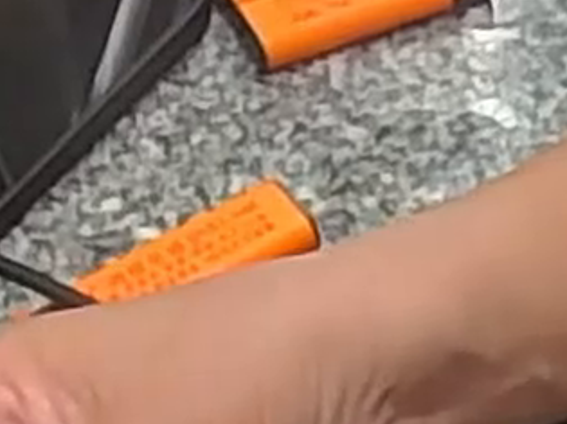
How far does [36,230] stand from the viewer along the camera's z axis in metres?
0.387

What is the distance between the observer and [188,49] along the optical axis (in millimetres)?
435

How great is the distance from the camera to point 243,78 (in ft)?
1.393

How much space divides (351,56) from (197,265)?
0.321 ft

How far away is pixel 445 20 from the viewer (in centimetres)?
43.8

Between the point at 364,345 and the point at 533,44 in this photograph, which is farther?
the point at 533,44

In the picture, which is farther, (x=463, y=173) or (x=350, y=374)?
(x=463, y=173)

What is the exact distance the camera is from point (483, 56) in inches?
16.94

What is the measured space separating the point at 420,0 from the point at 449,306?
179mm

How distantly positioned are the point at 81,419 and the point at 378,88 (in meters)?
0.190

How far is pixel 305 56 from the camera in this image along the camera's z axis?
1.396 ft

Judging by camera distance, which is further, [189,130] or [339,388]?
[189,130]

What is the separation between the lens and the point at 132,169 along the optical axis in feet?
1.318

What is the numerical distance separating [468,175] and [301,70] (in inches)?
2.45

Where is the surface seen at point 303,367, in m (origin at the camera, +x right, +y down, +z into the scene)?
(0.004, 0.028, 0.255)

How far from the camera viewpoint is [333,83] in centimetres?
42.2

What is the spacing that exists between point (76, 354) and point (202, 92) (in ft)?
0.555

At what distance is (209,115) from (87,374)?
166 millimetres

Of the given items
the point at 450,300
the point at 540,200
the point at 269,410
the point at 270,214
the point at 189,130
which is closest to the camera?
the point at 269,410

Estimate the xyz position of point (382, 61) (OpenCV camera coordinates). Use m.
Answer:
(0.030, -0.046, 0.428)

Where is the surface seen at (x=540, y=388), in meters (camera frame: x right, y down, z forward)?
(0.055, 0.038, 0.301)

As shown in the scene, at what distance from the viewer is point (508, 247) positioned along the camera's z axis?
0.296 m

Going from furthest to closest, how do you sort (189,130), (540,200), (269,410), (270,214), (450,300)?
(189,130), (270,214), (540,200), (450,300), (269,410)
